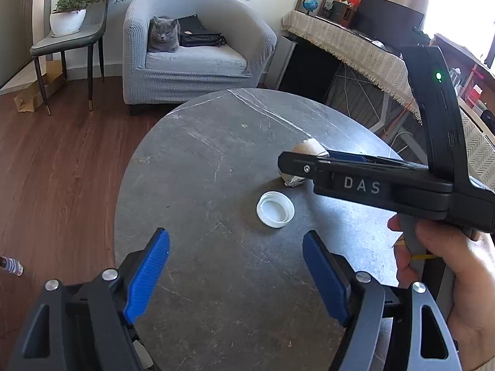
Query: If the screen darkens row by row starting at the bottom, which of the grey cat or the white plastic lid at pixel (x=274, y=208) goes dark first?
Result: the white plastic lid
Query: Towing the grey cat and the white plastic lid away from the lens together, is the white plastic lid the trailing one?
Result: yes
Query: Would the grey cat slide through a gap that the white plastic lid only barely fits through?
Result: no
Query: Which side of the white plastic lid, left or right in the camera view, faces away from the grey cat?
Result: right
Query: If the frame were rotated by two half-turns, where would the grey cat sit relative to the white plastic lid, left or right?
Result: left
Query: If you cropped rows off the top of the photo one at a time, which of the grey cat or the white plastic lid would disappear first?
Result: the grey cat
